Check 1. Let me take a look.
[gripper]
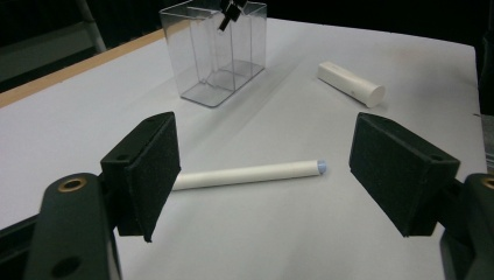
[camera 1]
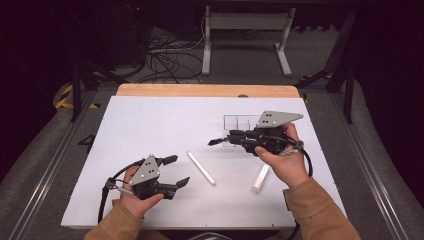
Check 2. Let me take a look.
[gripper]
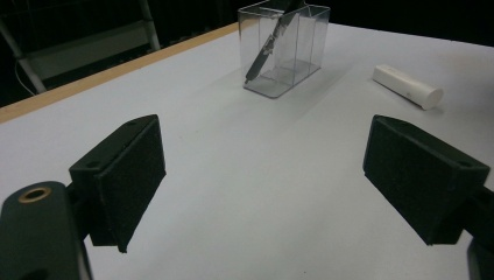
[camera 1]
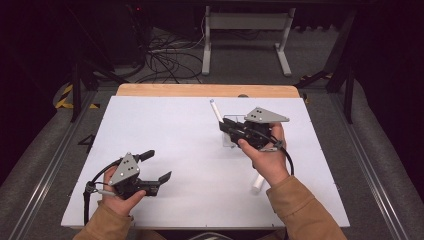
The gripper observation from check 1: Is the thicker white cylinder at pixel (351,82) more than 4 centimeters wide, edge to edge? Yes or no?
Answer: No
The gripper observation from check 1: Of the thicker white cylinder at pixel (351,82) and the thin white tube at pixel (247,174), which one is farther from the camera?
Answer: thicker white cylinder
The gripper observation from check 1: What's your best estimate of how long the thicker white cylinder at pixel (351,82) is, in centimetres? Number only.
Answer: 8.7
